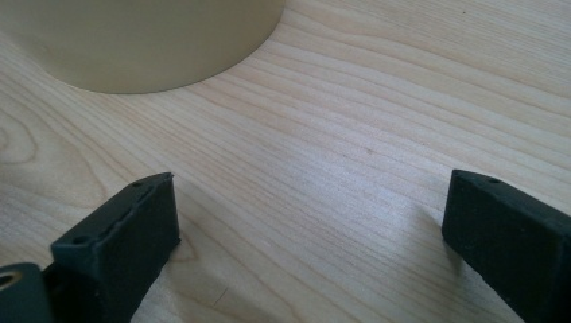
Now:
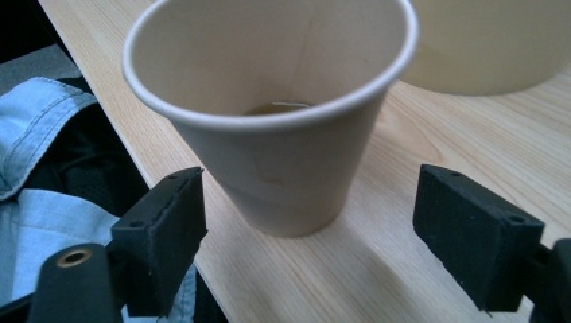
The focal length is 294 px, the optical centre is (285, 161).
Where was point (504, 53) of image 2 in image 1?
[145, 35]
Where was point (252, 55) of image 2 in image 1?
out of view
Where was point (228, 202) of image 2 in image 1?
out of view
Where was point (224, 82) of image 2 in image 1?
out of view
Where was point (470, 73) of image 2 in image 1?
[132, 66]
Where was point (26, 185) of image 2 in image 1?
out of view
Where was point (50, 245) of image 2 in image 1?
out of view
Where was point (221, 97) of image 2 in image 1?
out of view
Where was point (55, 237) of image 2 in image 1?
out of view
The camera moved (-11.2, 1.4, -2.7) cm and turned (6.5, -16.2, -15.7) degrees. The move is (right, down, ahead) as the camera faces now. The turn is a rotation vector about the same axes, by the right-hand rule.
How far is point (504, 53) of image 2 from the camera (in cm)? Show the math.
Match in image 1: (145, 35)
Lens distortion: small
With the camera's turn undone = (145, 35) rotated by (-6.5, 16.2, 15.7) degrees = (269, 61)
Disparity in x = 269 - 504 = -235 px
Pixels from centre = 269 - 285 = -16 px
Depth = (focal length · move right - pixels from centre · move ahead) / disparity = (294 · (-11.2) - (-16) · (-2.7)) / (-235) = (-3292.8 - 43.2) / (-235) = -3336 / (-235) = 14.2 cm
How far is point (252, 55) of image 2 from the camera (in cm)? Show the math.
Match in image 1: out of view, so can't triangulate
Depth ≈ 11.2 cm
